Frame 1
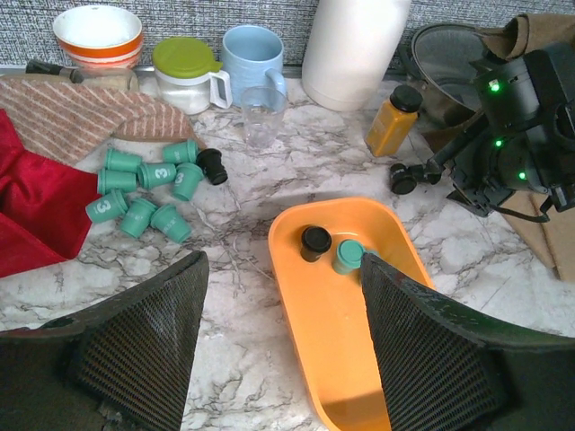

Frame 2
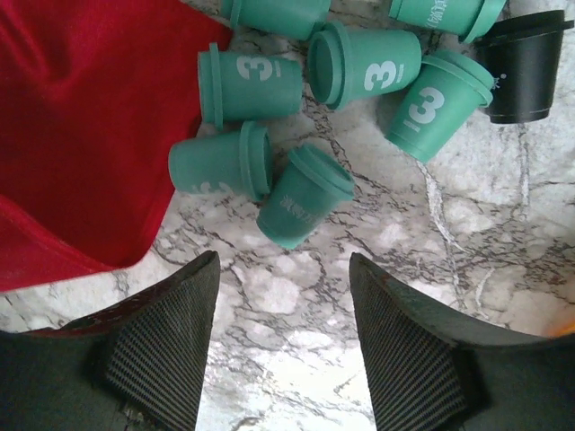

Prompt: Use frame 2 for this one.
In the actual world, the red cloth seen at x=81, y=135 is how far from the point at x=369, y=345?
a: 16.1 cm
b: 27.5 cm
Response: a

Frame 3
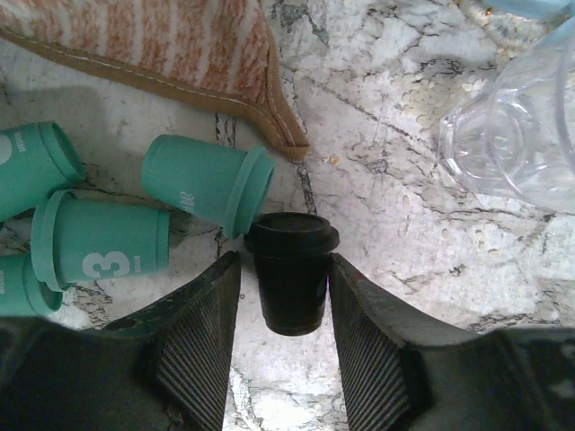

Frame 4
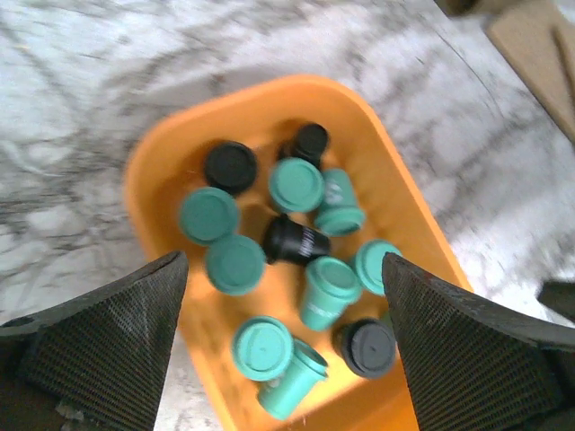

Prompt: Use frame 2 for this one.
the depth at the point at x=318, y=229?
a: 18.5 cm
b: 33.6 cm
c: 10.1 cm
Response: a

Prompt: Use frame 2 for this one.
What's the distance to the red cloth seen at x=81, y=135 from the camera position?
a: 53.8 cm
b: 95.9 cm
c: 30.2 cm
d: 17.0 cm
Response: d

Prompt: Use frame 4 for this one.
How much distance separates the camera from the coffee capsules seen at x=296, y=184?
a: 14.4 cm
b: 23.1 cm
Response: b

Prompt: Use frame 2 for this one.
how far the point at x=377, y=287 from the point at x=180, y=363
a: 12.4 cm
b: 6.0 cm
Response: b

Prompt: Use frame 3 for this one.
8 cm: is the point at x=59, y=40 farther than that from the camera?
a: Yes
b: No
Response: a

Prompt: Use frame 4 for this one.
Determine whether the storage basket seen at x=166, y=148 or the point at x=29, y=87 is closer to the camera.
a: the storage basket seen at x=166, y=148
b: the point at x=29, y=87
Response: a

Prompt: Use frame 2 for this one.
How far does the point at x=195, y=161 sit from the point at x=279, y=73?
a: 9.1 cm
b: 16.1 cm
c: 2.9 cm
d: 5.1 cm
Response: d

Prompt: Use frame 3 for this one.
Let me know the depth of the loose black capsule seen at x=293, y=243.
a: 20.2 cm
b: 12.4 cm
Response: b

